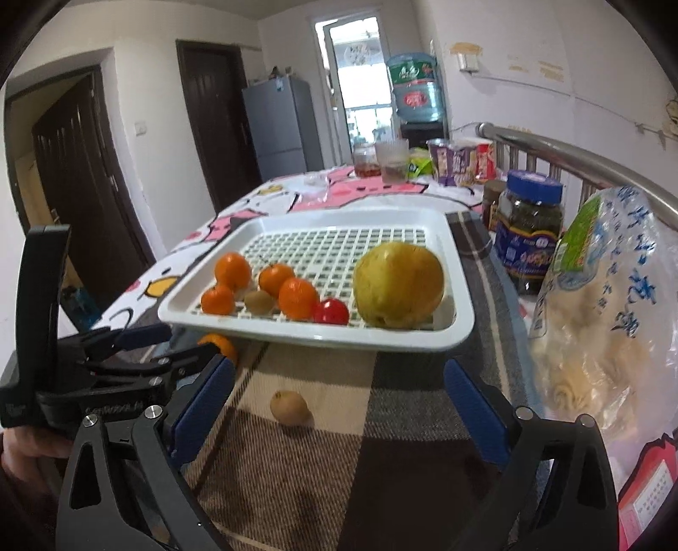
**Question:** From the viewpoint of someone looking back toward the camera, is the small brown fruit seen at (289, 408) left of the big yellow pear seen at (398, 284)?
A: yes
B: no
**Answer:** B

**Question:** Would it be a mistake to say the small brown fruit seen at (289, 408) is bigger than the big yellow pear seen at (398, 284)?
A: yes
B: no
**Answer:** A

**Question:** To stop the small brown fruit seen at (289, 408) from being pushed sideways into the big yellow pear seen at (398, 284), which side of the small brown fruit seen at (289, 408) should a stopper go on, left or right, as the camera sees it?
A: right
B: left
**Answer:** A

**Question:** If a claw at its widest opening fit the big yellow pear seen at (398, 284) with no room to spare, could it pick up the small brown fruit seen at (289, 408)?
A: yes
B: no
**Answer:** A

